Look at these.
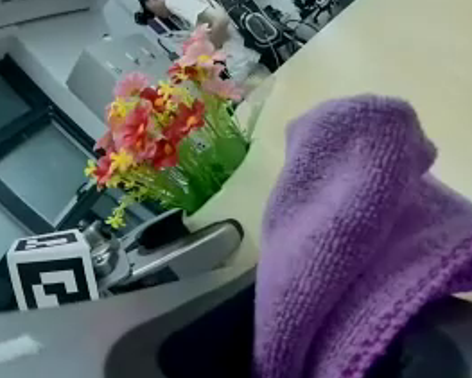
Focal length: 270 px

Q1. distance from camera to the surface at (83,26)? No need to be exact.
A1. 9 feet

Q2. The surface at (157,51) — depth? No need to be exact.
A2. 9 feet

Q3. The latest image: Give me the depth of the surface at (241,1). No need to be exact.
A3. 3 feet

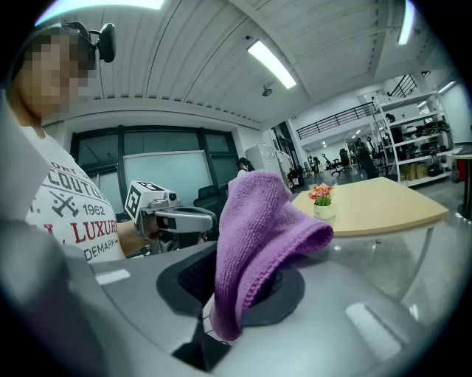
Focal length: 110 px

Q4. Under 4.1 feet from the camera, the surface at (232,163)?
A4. no

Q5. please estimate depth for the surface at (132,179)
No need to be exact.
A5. 5 feet

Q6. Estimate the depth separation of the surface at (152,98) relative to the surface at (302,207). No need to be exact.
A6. 2 feet

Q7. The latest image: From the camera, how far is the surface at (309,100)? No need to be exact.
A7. 8 feet

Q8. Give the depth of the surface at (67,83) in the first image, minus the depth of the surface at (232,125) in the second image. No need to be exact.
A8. -2 feet

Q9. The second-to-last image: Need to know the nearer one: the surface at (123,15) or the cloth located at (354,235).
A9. the cloth located at (354,235)

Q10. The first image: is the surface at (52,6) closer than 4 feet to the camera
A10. no

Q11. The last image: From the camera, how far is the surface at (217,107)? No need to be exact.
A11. 8 feet

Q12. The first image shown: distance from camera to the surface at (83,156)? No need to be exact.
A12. 8 feet

